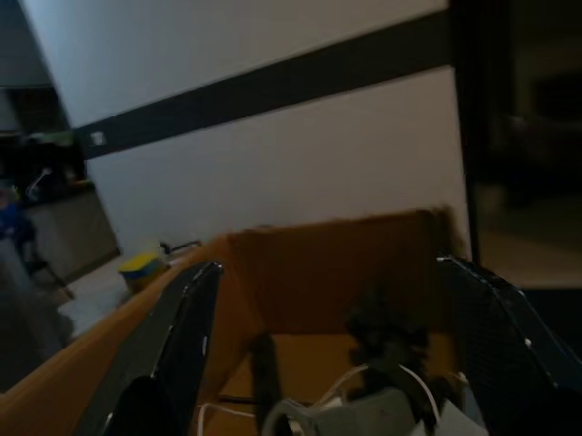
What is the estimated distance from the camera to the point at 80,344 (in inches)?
13.48

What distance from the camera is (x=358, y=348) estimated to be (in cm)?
44.6

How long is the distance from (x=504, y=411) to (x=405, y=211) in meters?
0.405

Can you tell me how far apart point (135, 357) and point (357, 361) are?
0.434m

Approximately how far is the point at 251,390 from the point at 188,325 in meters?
0.427

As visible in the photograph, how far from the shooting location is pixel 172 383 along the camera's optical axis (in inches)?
2.71

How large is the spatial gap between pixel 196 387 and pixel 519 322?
6.9 centimetres

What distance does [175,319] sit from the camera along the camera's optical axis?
74 mm

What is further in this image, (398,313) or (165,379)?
(398,313)

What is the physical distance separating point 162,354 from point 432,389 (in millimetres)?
353

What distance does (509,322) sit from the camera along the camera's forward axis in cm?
7.5

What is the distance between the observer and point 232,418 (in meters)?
0.435

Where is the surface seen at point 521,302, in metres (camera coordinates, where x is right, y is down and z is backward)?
(0.048, 0.018, -0.079)

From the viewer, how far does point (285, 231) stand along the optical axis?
541mm

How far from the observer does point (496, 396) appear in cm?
7.8

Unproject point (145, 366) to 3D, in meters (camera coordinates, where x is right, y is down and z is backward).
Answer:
(-0.026, 0.026, -0.064)

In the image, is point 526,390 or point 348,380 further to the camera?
point 348,380

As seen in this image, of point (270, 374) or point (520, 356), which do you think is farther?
point (270, 374)

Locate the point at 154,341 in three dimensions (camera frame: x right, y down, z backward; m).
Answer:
(-0.026, 0.023, -0.069)

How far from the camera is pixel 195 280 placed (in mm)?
88

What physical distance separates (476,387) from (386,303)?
412mm
